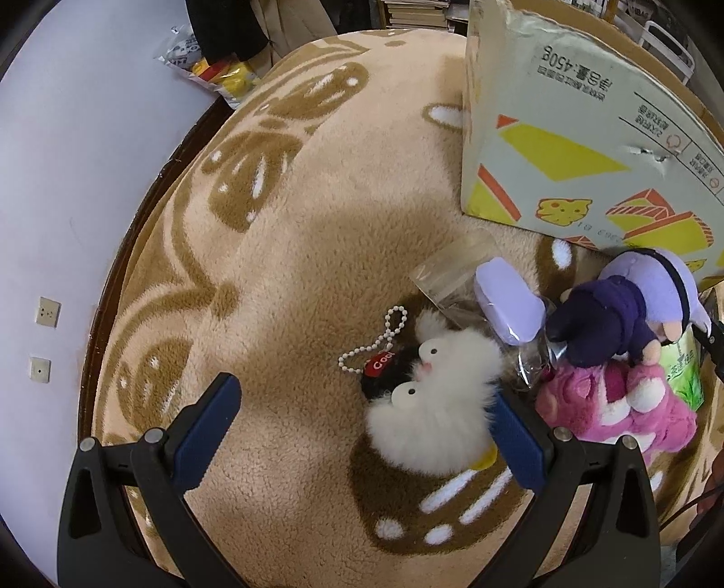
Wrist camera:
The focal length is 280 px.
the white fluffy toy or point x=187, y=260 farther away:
point x=187, y=260
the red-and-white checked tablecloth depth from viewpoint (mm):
Not in frame.
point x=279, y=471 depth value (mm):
130
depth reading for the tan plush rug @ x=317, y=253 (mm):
154
